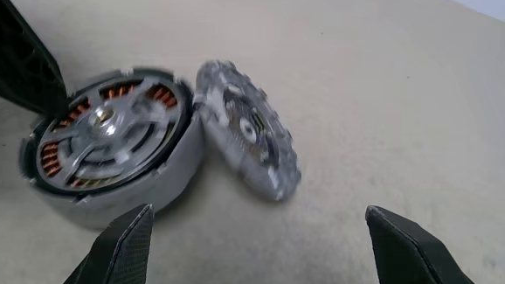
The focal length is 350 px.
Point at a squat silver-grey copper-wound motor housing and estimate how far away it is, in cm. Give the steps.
Pixel: (125, 148)
Opposite edges: (20, 163), (279, 122)
Size in pixels = sqrt((279 - 20)^2 + (163 - 122)^2) = 262 px
Actual size: about 12.5 cm
Depth = focal length * actual size / size in pixels = 350 * 12.5 / 262 = 16.7 cm
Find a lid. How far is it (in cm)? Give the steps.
Pixel: (244, 126)
Opposite edges: (205, 64), (287, 197)
Size in pixels = sqrt((287 - 205)^2 + (197 - 64)^2) = 156 px
Actual size: about 7.8 cm
Depth = focal length * actual size / size in pixels = 350 * 7.8 / 156 = 17.5 cm
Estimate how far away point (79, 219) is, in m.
0.155
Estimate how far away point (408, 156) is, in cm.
21.2
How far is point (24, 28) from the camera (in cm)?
14.5
